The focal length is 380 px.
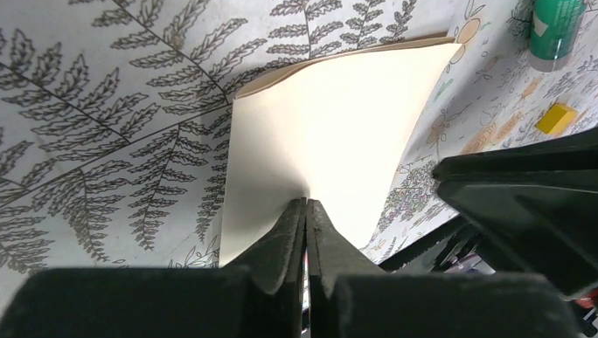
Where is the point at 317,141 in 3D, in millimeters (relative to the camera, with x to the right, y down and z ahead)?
(7, -9, 130)

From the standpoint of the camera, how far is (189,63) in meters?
0.081

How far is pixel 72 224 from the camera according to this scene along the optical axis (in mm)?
90

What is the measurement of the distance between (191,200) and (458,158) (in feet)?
0.455

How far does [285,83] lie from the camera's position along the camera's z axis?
10.1 cm

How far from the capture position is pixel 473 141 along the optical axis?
0.790 ft

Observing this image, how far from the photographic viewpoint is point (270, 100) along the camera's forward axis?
0.102 m

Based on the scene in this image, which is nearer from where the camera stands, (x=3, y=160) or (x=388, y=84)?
(x=3, y=160)

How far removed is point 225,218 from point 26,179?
0.061 meters

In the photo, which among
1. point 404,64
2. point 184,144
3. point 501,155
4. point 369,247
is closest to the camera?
point 184,144

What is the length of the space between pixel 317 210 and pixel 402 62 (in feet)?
0.192

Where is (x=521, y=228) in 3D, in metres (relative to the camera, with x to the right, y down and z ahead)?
(0.107, 0.029, 0.177)

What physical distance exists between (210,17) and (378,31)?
55 mm

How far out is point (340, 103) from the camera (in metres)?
0.122

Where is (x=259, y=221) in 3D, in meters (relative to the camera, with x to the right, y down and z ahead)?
(-0.015, 0.020, 0.142)

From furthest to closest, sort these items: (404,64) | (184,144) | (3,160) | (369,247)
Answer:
(369,247)
(404,64)
(184,144)
(3,160)

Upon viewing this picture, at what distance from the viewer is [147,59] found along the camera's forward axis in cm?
7.5

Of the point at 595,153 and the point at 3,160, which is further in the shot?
the point at 595,153

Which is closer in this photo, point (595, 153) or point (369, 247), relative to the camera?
point (595, 153)

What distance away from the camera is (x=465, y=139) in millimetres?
227

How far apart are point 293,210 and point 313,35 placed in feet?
0.193

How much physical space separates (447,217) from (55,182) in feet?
1.068

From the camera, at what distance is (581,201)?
161mm
